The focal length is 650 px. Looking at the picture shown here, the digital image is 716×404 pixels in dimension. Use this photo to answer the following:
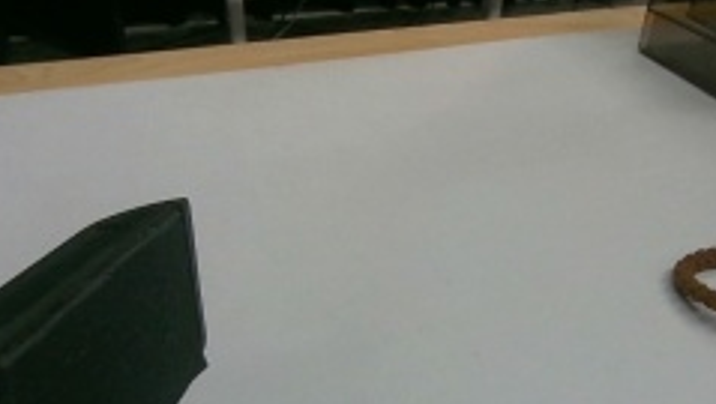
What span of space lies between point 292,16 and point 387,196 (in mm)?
1966

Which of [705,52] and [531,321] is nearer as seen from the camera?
[531,321]

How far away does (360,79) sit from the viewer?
430mm

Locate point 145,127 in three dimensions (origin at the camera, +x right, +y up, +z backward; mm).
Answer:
(-114, 41, -376)

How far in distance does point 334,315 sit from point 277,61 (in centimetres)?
28.1

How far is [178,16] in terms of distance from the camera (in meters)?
2.175

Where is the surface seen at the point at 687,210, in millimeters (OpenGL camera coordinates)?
(163, -5, -302)

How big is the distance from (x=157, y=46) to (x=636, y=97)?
189.4cm

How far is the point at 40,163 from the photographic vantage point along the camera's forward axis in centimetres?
34.8

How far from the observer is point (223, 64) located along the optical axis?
482 mm

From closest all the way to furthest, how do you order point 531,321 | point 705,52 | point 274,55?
point 531,321, point 705,52, point 274,55

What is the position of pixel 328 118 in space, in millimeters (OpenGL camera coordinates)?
(-16, 49, -385)

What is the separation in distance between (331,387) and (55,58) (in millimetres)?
1885

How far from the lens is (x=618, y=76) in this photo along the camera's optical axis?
1.441ft

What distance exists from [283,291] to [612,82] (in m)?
0.289

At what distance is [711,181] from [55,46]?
186.5cm

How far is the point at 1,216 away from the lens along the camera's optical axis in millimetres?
310

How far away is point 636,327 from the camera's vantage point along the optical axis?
23.9cm

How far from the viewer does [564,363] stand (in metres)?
0.226

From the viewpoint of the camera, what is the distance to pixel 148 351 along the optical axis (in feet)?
0.255

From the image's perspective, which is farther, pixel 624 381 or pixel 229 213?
pixel 229 213

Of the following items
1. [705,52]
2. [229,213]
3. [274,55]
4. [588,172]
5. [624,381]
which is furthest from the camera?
[274,55]

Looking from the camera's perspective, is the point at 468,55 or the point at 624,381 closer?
the point at 624,381
